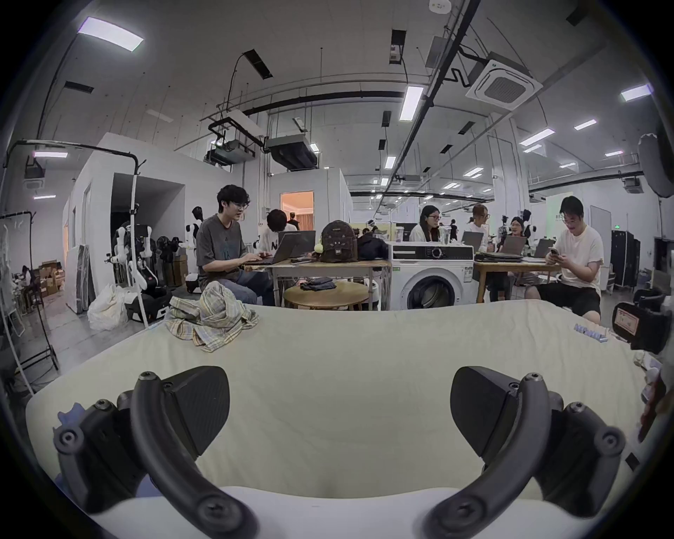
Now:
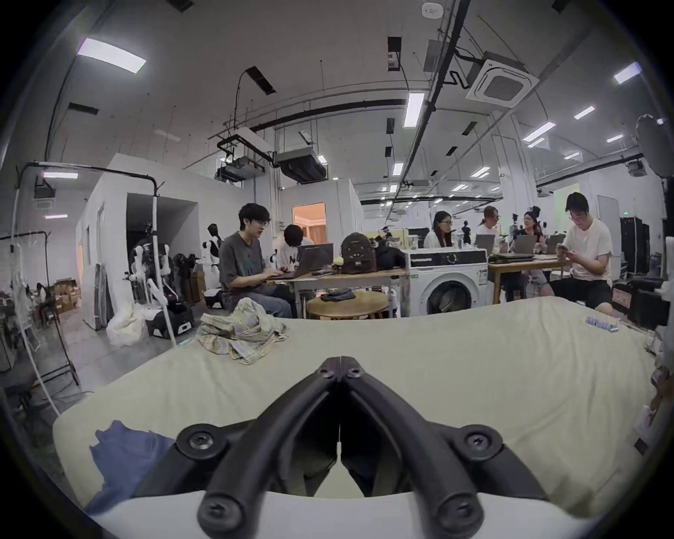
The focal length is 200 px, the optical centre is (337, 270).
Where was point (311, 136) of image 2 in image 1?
[304, 124]
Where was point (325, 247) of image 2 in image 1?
[307, 234]
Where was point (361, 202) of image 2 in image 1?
[351, 193]
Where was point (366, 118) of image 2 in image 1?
[362, 109]
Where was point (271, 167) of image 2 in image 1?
[262, 152]
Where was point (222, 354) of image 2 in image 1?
[186, 340]
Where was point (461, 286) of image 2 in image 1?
[445, 282]
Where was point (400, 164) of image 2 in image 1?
[393, 158]
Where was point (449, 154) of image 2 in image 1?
[443, 152]
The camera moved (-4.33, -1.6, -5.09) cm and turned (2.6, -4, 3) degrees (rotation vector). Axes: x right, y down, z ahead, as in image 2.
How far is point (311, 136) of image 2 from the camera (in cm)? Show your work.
Same point in image 1: (304, 124)
Lens distortion: too large to triangulate
Depth by eye ≈ 560.3 cm
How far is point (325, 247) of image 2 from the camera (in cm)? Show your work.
Same point in image 1: (307, 234)
Lens distortion: small
With the camera's turn undone = (307, 234) rotated by (-2.6, 4, -3) degrees = (320, 245)
Shift in x = 320 − 325 = -5 px, too small to triangulate
Depth by eye ≈ 160.0 cm
